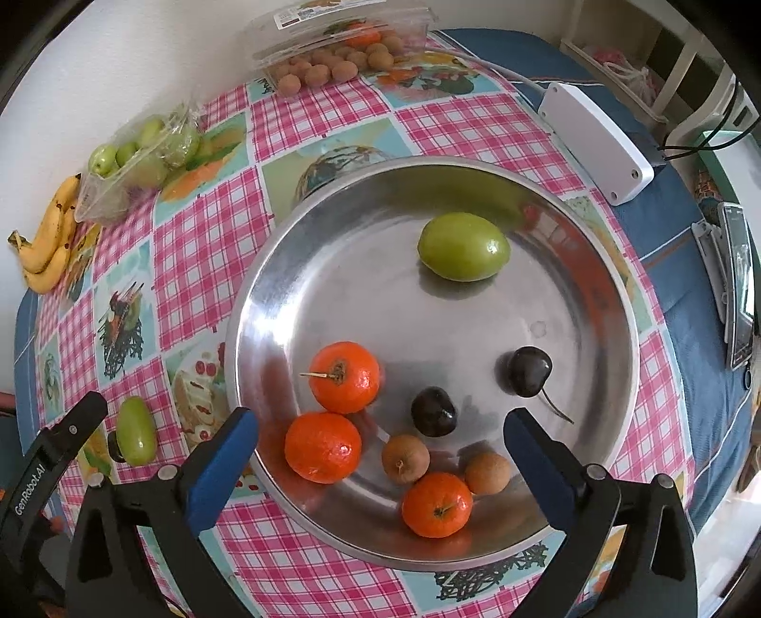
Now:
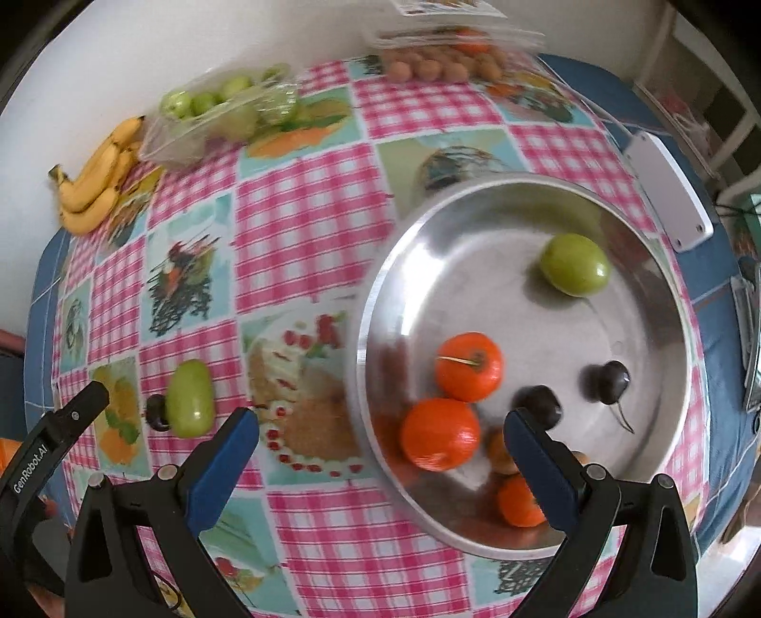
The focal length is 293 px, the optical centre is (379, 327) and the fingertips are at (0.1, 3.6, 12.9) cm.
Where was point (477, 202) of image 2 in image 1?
[342, 204]
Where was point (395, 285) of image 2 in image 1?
[265, 306]
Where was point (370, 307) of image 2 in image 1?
[240, 332]
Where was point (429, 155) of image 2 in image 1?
[310, 164]
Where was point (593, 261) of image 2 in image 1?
[480, 239]
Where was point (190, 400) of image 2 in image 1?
[135, 432]
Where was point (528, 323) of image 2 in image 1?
[420, 320]
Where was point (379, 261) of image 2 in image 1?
[246, 286]
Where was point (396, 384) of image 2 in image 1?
[279, 402]
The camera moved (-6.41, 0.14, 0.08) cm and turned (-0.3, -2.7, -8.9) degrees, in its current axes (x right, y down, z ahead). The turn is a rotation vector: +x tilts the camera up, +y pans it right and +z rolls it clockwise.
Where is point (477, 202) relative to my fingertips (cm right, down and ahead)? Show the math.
Same point in image 1: (342, 204)
Lens distortion: too large to triangulate
Depth: about 16.1 cm
Right of the camera: about 6.1 cm
Down from the camera: about -7.7 cm
Offset = (right, down, depth) - fingertips = (6.1, -7.7, 16.1) - (0.1, 3.6, 12.9) = (6.0, -11.3, 3.2) cm
Would the fingertips close on that exact spot? no
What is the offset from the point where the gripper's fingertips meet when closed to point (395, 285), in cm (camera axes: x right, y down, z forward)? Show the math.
Same point in image 1: (265, 306)
Lens distortion: small
With the camera's turn undone = (265, 306) rotated by (0.3, 2.7, 8.9) degrees = (285, 289)
Shift in x = 285 - 395 = -110 px
Pixels from centre = 285 - 379 = -94 px
Depth = (focal length * move right - pixels from centre * move ahead) / shift = (293 * (-6.41) - (-94) * 0.08) / (-110) = (-1878.13 - (-7.52)) / (-110) = -1870.61 / (-110) = 17.0 cm
Right of the camera = (x - centre x) * depth / focal length = (395 - 379) * 17.0 / 293 = 0.9 cm
Down from the camera = (y - centre y) * depth / focal length = (285 - 327) * 17.0 / 293 = -2.4 cm
Offset = (right, down, depth) - fingertips = (0.9, -2.4, 17.0) - (0.1, 3.6, 12.9) = (0.8, -6.0, 4.1) cm
Would the fingertips close on that exact spot? no
